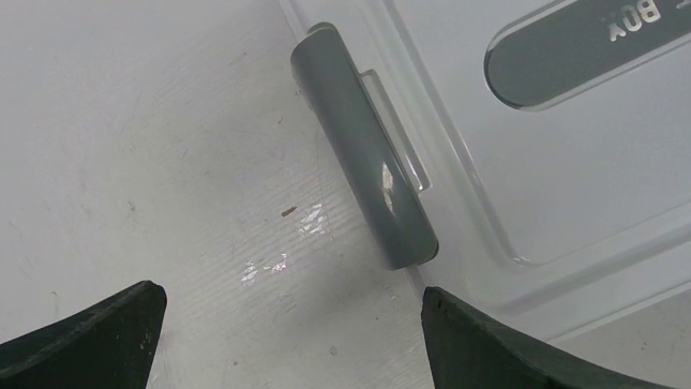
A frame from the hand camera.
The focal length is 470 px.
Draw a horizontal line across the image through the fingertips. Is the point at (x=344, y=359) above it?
No.

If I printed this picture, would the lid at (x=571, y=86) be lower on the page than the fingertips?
No.

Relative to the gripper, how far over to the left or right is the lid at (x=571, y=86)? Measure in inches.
7.5in to the right.

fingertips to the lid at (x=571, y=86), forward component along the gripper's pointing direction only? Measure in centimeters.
21.2cm.

